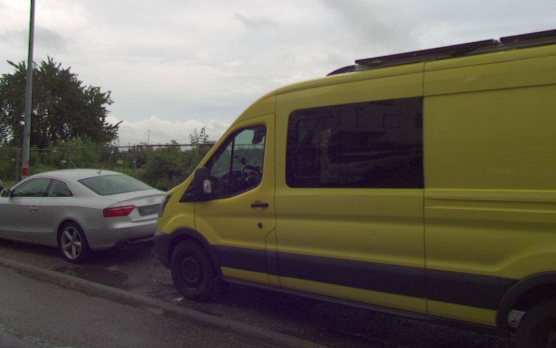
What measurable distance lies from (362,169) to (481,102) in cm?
112

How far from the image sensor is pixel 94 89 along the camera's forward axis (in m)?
53.2

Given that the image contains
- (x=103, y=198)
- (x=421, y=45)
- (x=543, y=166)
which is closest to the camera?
(x=543, y=166)

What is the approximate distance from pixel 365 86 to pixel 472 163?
107cm

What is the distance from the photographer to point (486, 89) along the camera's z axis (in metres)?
3.98

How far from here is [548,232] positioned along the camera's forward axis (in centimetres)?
376

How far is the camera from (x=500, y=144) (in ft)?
12.8

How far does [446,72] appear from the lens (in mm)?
4137

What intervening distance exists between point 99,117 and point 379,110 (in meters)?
47.2

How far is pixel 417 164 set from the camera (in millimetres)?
4307

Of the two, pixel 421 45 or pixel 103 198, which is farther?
pixel 103 198

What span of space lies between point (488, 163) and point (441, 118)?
1.56 feet

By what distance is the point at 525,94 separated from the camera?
382cm

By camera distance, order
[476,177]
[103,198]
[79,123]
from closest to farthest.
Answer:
[476,177] < [103,198] < [79,123]

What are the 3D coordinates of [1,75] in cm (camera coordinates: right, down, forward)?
(-2681, -926, 4667)

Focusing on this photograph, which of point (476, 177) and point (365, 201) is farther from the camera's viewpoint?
point (365, 201)

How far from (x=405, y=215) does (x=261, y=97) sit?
6.07 ft

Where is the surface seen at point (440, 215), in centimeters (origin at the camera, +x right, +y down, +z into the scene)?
(124, 31, 418)

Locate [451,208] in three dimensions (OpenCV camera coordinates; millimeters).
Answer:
(1310, 248, 4131)

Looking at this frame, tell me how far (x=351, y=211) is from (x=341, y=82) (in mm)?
1117

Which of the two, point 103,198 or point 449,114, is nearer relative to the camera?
point 449,114

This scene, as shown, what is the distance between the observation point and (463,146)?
4061 millimetres

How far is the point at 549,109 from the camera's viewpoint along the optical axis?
3.74 m
